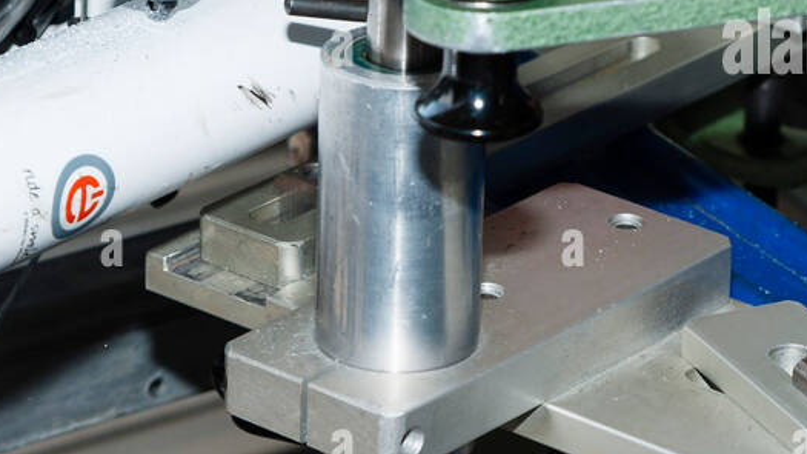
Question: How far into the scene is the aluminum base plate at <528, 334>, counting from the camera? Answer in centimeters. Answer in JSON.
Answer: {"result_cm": 76.1}

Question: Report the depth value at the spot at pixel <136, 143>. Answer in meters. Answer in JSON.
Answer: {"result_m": 0.788}

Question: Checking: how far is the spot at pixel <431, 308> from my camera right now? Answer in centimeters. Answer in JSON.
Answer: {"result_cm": 73.6}

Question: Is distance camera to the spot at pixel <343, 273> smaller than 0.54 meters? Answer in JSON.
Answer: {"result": false}

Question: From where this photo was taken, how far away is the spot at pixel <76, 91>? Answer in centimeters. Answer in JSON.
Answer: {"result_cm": 78.1}

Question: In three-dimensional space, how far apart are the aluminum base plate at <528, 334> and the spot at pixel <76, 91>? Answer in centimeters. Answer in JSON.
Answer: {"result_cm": 12.3}

